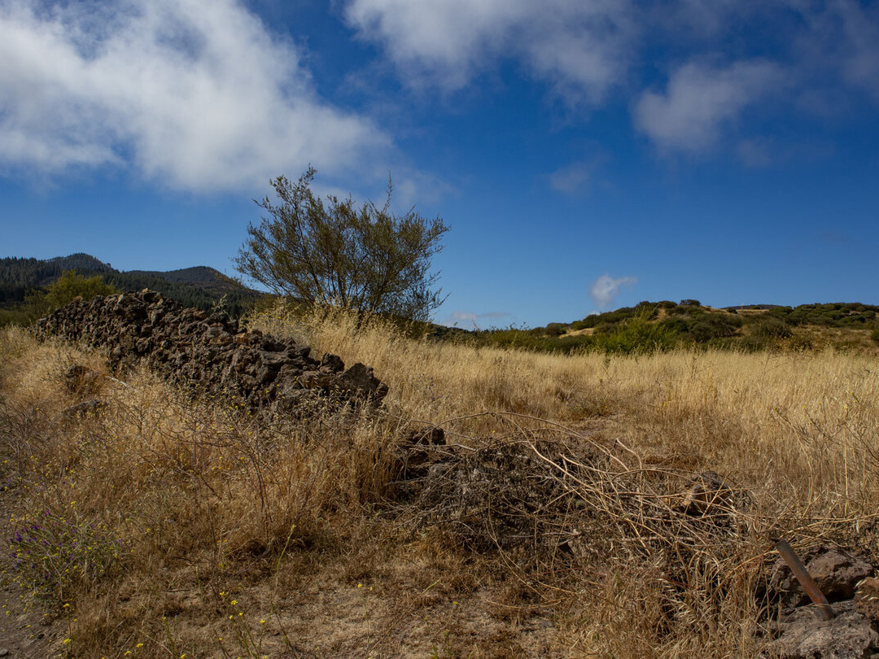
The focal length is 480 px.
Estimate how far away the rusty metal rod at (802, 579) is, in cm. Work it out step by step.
Edge pixels: (779, 540), (832, 618)
True size ~ 34.4 cm
Size in pixels = sqrt((832 - 779)**2 + (618 - 540)**2) = 94 px
Depth = focal length * true size / size in pixels = 480 * 34.4 / 94 = 175.7 cm
